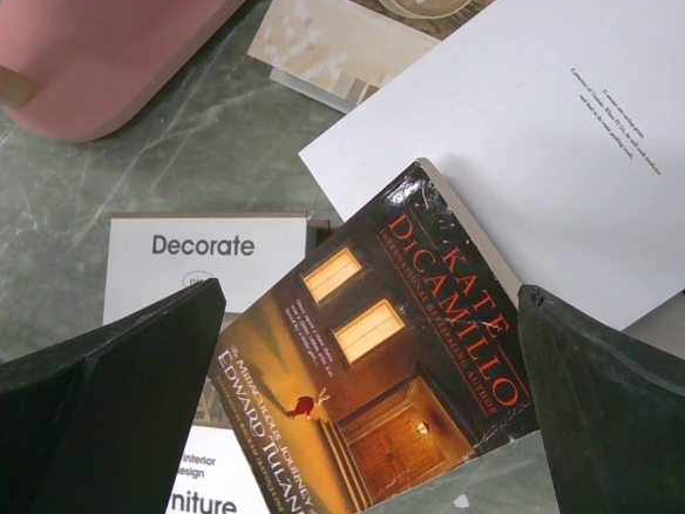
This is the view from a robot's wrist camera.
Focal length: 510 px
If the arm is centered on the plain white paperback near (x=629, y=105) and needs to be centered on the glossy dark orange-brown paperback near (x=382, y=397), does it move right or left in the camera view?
Left
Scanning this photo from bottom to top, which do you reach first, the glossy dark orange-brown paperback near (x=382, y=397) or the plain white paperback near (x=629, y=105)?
The glossy dark orange-brown paperback
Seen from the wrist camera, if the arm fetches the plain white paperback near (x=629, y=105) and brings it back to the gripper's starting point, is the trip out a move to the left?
No
